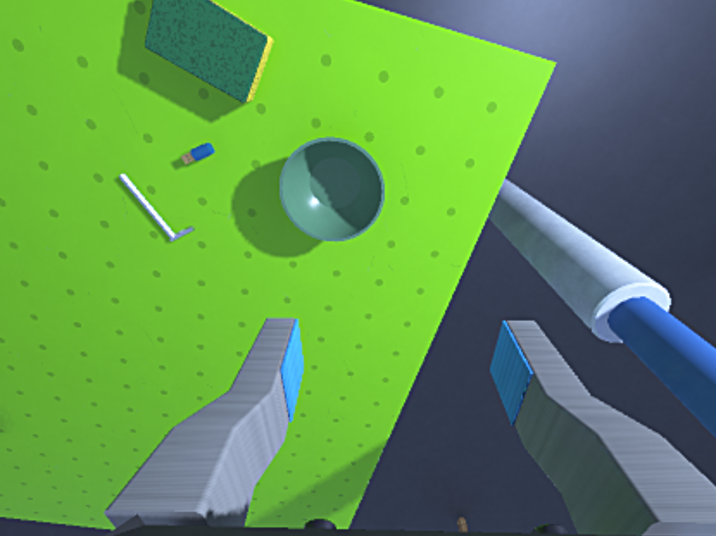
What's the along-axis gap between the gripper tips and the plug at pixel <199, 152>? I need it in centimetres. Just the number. 25.2
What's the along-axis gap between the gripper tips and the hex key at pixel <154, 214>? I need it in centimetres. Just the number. 25.6
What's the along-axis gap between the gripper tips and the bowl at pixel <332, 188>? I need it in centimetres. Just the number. 26.1
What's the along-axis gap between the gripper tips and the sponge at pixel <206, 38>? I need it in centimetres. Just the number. 24.2
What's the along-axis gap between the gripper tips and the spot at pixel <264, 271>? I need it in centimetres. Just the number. 26.1
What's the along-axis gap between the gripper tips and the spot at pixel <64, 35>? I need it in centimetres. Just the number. 26.5
